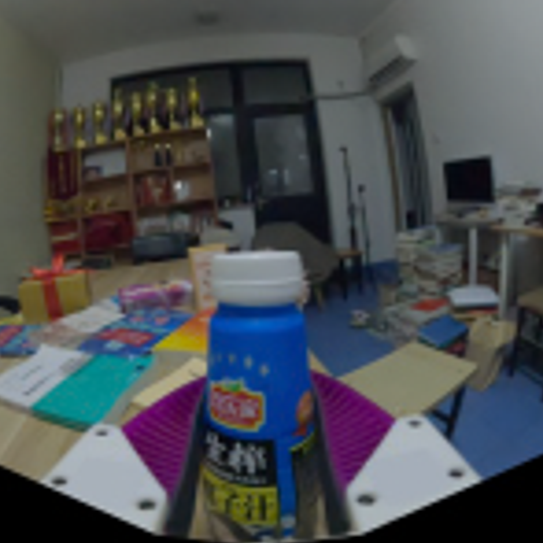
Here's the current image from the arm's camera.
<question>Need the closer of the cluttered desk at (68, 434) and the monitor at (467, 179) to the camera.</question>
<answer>the cluttered desk</answer>
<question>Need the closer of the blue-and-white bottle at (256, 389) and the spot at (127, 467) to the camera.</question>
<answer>the spot at (127, 467)</answer>
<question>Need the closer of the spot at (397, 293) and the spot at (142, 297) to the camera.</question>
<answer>the spot at (142, 297)</answer>
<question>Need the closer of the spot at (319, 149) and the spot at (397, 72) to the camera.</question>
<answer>the spot at (397, 72)</answer>
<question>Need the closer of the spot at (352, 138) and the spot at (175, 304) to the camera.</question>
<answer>the spot at (175, 304)</answer>
